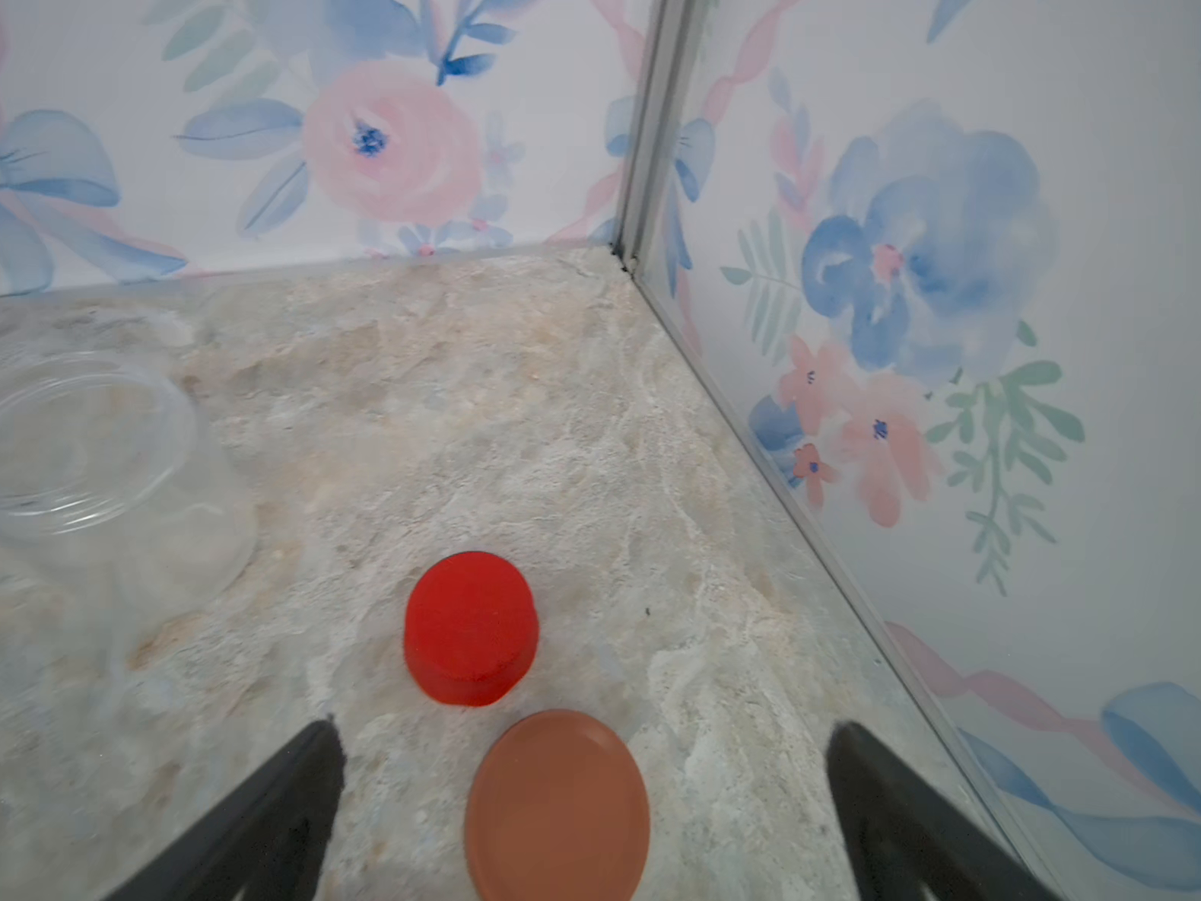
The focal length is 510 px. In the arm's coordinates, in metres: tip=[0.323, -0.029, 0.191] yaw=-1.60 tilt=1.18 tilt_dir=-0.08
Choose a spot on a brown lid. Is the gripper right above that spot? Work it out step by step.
Brown lid: at (557, 807)
Spot straight below the gripper: (543, 850)
Error right in the picture ≈ 0.006 m
Error up in the picture ≈ 0.015 m
Picture right, in the arm's axes = (cos(yaw), sin(yaw)) = (cos(-1.60), sin(-1.60)) = (-0.029, -1.000)
Picture up, in the arm's axes = (-sin(yaw), cos(yaw)) = (1.000, -0.029)
Move = error right × picture right + error up × picture up = 0.006 × (-0.029, -1.000) + 0.015 × (1.000, -0.029) = (0.015, -0.006) m
New position = tip + move = (0.323, -0.029) + (0.015, -0.006) = (0.338, -0.035) m
Distance to move = √(0.015² + (-0.006)²) = 0.016 m
Lined up (within 0.02 m)? 0.016 < 0.02, so yes
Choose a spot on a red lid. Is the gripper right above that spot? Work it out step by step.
Red lid: at (470, 626)
Spot straight below the gripper: (543, 850)
Error right in the picture ≈ -0.043 m
Error up in the picture ≈ 0.084 m
Picture right, in the arm's axes = (cos(yaw), sin(yaw)) = (cos(-1.60), sin(-1.60)) = (-0.029, -1.000)
Picture up, in the arm's axes = (-sin(yaw), cos(yaw)) = (1.000, -0.029)
Move = error right × picture right + error up × picture up = -0.043 × (-0.029, -1.000) + 0.084 × (1.000, -0.029) = (0.085, 0.041) m
New position = tip + move = (0.323, -0.029) + (0.085, 0.041) = (0.408, 0.012) m
Distance to move = √(0.085² + 0.041²) = 0.094 m
Lined up (within 0.02 m)? 0.094 ≥ 0.02, so no
